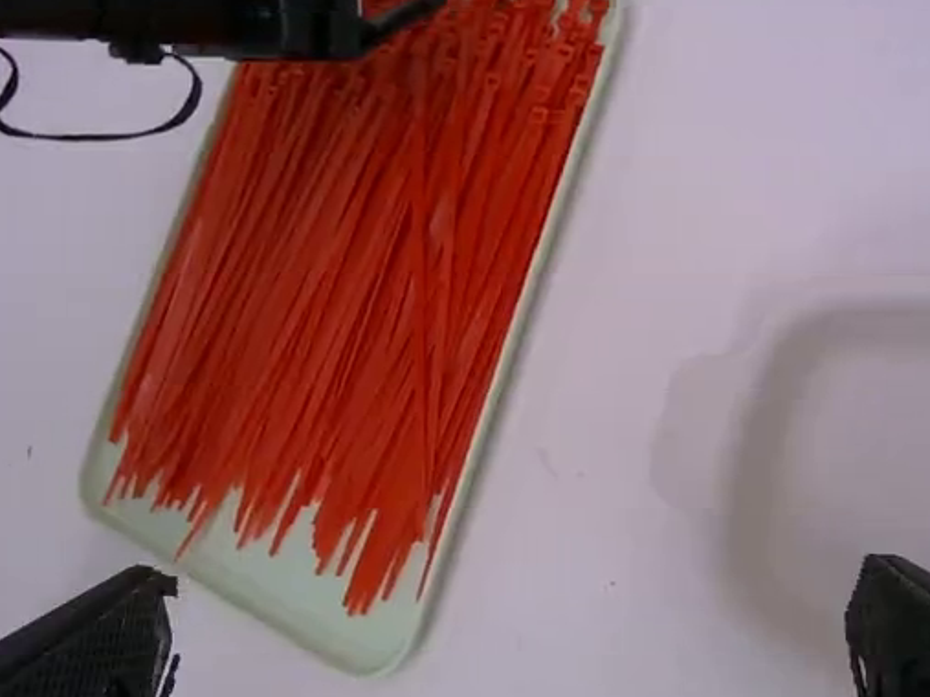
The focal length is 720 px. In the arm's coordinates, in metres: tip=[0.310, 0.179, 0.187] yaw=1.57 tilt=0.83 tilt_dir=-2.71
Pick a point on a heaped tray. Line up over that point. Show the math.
Heaped tray: pixel (279, 589)
Spot straight below the gripper: (746, 564)
Gap right in the picture ≈ -0.238 m
Gap up in the picture ≈ -0.014 m
Picture right, in the arm's axes = (cos(yaw), sin(yaw)) = (cos(1.57), sin(1.57)) = (0.001, 1.000)
Picture up, in the arm's axes = (-sin(yaw), cos(yaw)) = (-1.000, 0.001)
Move = gap right × picture right + gap up × picture up = -0.238 × (0.001, 1.000) + (-0.014) × (-1.000, 0.001) = (0.014, -0.238) m
New position = tip + move = (0.310, 0.179) + (0.014, -0.238) = (0.324, -0.059) m
Distance to move = √(0.014² + (-0.238)²) = 0.238 m
Already lined up (within 0.02 m)? 0.238 ≥ 0.02, so no
